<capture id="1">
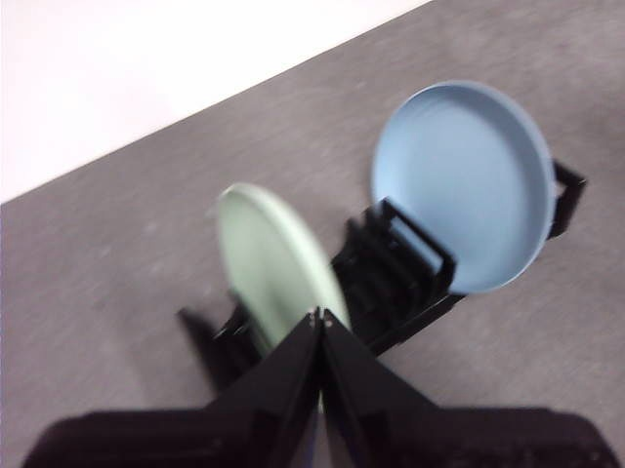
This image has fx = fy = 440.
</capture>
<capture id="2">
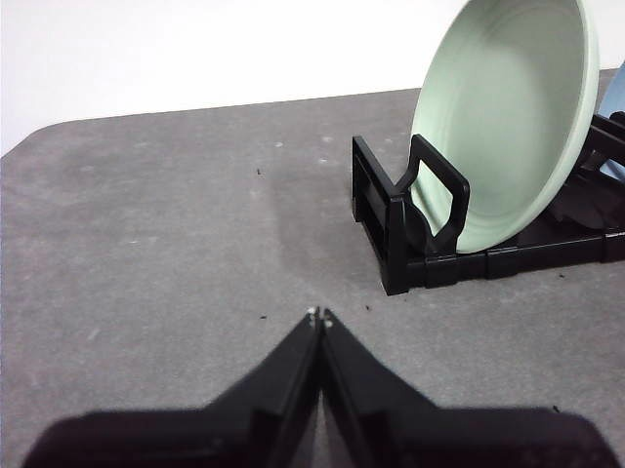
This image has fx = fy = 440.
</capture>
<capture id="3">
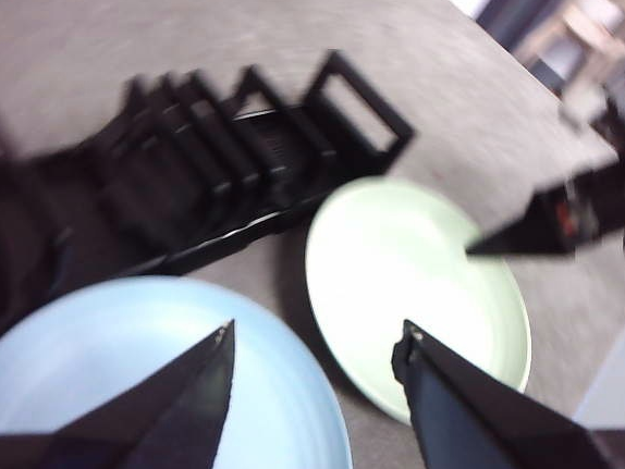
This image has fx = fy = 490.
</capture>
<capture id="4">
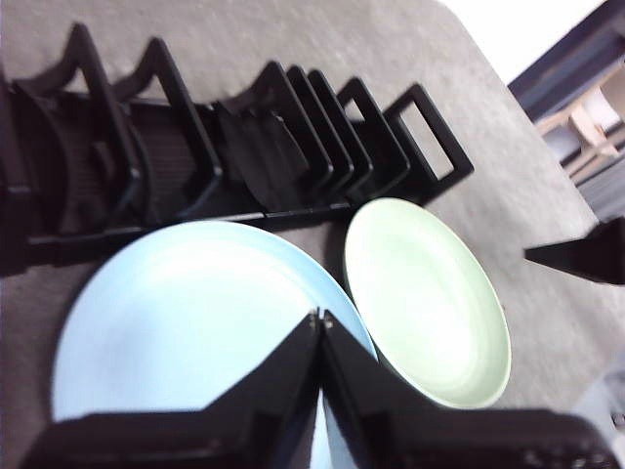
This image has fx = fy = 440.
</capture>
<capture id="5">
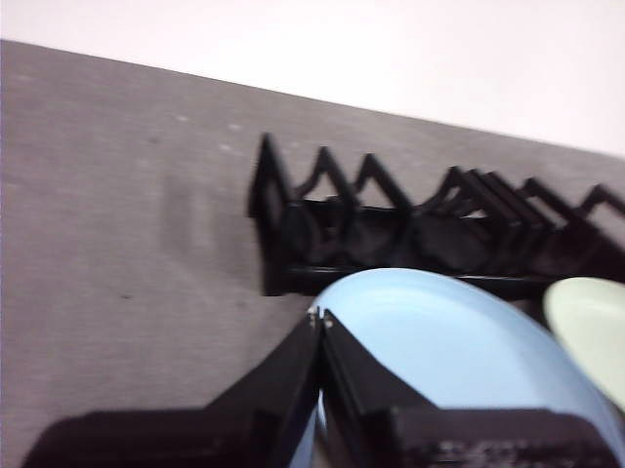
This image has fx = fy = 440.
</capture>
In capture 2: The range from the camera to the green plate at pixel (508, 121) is 32.3 cm.
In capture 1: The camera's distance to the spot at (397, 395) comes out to 8.2 cm.
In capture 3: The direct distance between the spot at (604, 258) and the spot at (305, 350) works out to 44.6 cm.
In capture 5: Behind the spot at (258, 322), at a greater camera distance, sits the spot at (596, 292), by 11.0 cm.
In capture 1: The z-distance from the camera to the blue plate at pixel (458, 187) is 45.1 cm.
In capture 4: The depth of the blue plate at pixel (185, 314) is 28.2 cm.
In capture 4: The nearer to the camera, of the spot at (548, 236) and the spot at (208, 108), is the spot at (208, 108).
